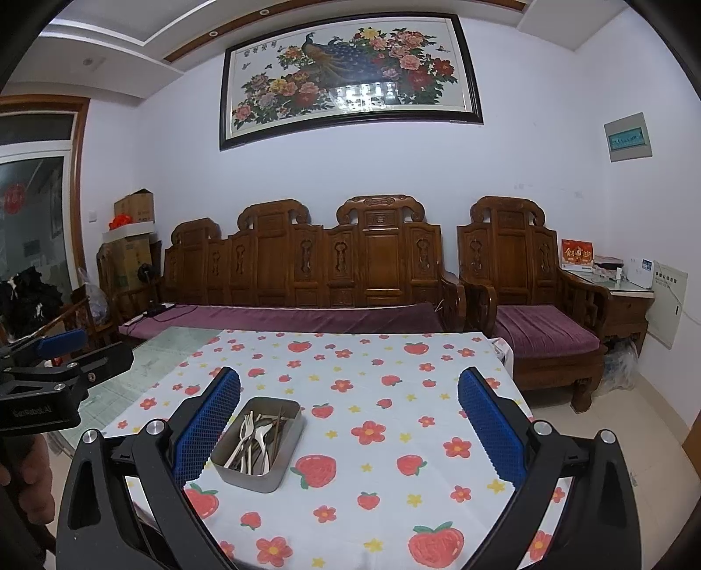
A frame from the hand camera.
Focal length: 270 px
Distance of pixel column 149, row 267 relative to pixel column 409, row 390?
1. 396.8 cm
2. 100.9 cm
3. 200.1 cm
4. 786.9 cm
3
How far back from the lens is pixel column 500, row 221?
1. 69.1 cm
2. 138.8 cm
2
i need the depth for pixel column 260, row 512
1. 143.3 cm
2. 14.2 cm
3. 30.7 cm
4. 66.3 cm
3
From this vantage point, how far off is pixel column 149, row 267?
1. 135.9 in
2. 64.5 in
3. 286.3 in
2
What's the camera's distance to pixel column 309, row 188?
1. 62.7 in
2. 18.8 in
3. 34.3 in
1
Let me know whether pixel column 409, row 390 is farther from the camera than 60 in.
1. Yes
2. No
2
